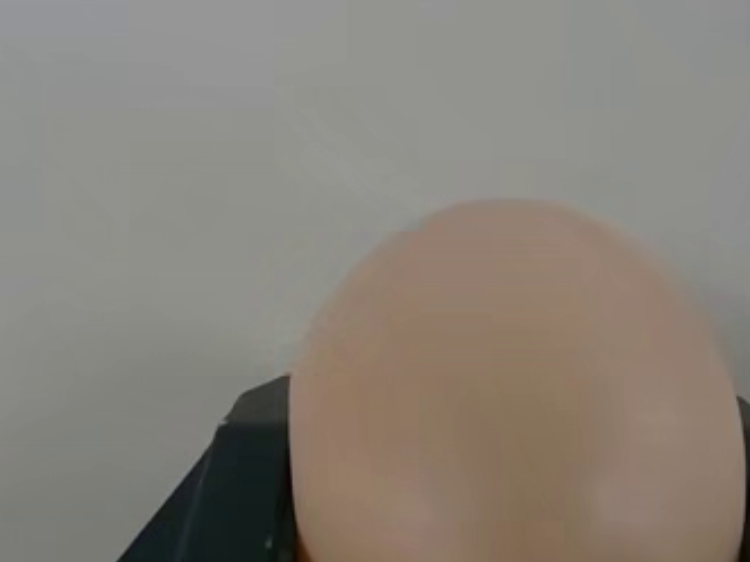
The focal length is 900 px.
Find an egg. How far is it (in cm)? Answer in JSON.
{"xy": [517, 420], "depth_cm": 6.5}
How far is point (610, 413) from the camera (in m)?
0.065
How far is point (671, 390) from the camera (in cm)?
6.8
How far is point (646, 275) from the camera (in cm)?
7.4
